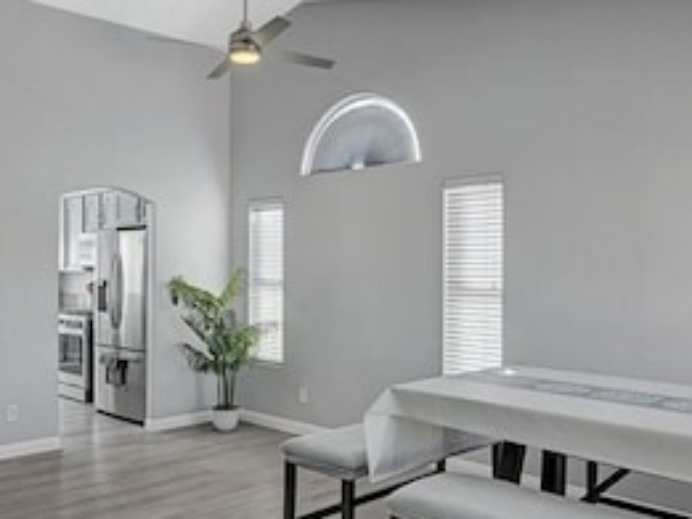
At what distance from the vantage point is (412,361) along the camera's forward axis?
17.5 ft

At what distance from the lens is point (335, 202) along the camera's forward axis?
228 inches

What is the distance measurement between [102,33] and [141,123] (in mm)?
795

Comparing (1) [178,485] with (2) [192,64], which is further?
(2) [192,64]

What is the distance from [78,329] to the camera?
727cm

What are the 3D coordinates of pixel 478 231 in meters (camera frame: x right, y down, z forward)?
(0.85, -0.18, 5.05)

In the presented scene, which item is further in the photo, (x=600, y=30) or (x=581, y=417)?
(x=600, y=30)

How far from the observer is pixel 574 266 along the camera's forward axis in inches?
182

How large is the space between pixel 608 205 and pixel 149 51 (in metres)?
3.84

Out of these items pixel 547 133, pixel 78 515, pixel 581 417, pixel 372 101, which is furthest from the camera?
pixel 372 101

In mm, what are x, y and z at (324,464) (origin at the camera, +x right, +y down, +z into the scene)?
(-128, 984, 3399)

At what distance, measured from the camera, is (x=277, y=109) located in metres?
6.20

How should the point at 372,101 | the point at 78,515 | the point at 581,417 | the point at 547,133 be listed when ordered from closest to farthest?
the point at 581,417 → the point at 78,515 → the point at 547,133 → the point at 372,101

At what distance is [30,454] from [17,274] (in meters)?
1.38

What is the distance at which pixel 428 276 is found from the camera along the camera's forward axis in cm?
525

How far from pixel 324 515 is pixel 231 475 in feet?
5.17

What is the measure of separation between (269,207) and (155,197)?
1.02 m

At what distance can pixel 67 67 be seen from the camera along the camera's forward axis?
536 centimetres

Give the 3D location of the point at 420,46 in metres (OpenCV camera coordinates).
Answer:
(0.48, -1.54, 5.29)

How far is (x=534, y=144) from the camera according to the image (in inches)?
188

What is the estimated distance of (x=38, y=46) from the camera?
515 cm

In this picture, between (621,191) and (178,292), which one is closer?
(621,191)

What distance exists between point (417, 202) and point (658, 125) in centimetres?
160
